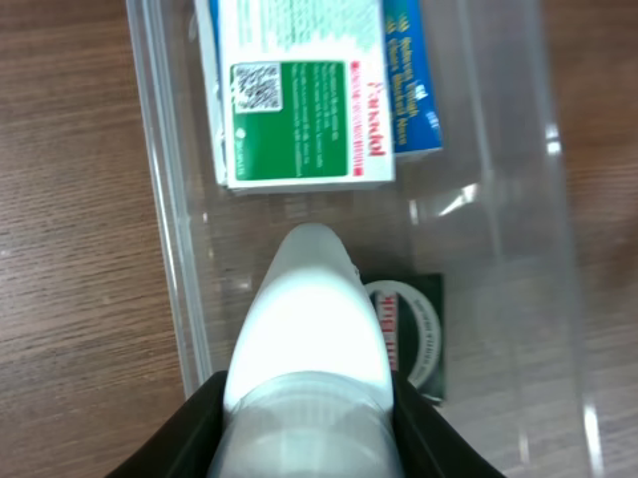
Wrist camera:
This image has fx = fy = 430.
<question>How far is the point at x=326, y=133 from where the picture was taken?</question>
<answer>13 cm.</answer>
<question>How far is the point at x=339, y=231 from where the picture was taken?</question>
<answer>23 cm.</answer>
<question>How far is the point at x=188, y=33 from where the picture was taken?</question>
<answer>22 cm.</answer>
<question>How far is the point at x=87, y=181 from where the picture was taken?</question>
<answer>21 cm.</answer>
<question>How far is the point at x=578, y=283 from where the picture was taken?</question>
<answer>27 cm.</answer>
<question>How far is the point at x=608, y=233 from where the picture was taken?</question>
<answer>27 cm.</answer>
